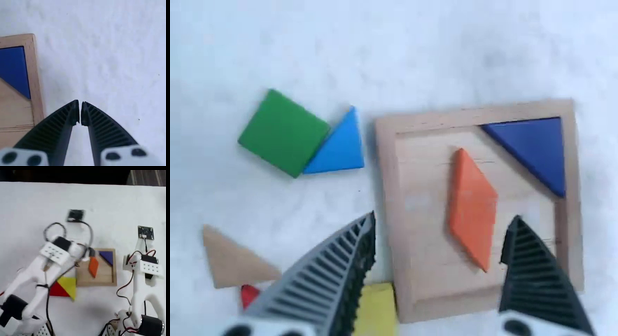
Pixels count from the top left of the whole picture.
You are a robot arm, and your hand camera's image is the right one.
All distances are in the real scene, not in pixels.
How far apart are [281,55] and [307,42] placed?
1.6 centimetres

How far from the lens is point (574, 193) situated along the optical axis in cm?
19.7

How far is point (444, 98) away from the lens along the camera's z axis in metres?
0.19

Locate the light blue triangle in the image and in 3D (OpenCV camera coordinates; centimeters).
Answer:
[338, 147], at (-3.0, -1.2, 17.2)

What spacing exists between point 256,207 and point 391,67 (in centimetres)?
11.0

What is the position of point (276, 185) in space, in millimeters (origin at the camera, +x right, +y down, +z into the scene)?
(-65, 10, 177)

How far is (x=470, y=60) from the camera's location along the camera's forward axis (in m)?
0.19

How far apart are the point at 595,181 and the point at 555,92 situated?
63 mm

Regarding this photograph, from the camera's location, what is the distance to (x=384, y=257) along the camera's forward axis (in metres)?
0.19

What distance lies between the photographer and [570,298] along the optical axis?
8.4 centimetres

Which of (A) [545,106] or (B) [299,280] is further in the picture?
(A) [545,106]

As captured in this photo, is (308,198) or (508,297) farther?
(308,198)

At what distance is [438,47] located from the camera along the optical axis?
0.18 metres

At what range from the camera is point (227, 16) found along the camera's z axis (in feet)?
0.55

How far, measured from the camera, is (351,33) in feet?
0.58

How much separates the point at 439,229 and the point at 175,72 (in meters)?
0.17

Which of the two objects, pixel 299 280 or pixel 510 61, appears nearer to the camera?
pixel 299 280

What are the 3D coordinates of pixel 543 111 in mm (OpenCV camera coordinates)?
(89, -34, 188)

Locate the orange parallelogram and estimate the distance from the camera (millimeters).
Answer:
(473, 207), 188 millimeters

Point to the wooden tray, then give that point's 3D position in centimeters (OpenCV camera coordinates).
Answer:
[385, 175], at (-0.5, 0.4, 18.4)
